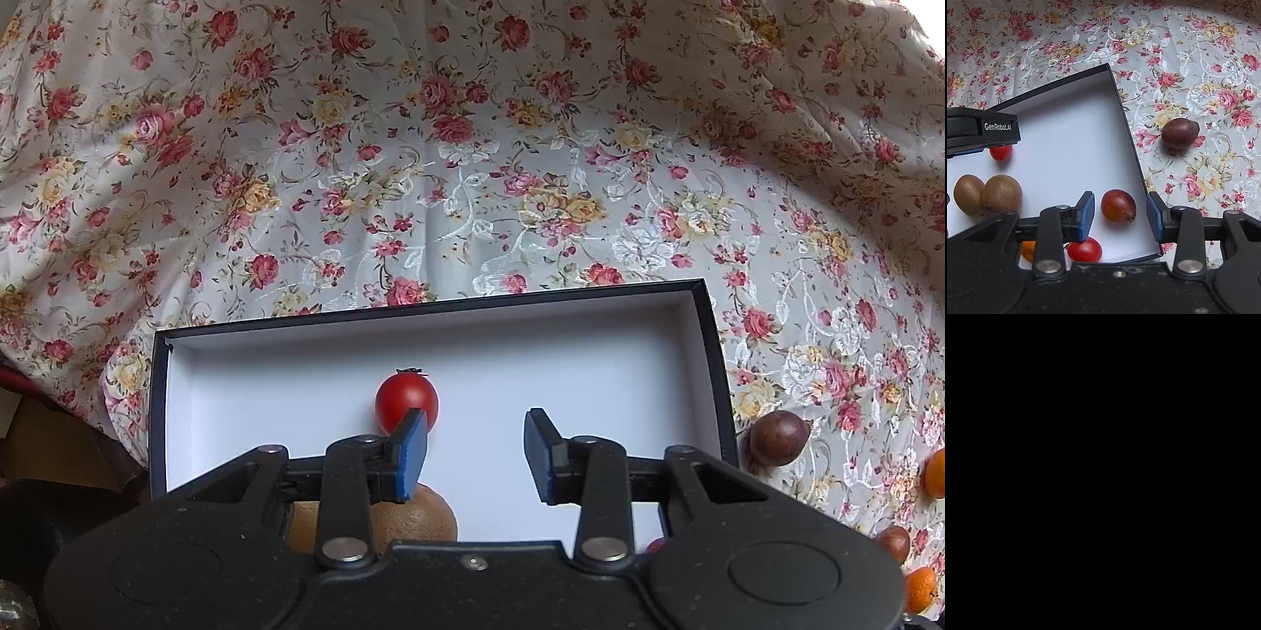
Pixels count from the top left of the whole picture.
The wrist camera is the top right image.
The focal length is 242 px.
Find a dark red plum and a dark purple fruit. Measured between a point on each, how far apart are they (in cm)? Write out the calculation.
Dark red plum: at (1118, 205), depth ≈ 23.3 cm
Dark purple fruit: at (1180, 132), depth ≈ 24.9 cm
Gap in the image plane ≈ 9.7 cm
Depth gap = 24.9 − 23.3 = 1.6 cm
Total distance = √(gap in the image plane² + depth gap²) = √(9.7² + 1.6²) = 9.8 cm
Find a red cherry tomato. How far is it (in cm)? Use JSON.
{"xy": [1001, 152], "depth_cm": 28.0}
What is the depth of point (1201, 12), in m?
0.33
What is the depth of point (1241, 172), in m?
0.25
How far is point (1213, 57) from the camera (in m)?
0.30
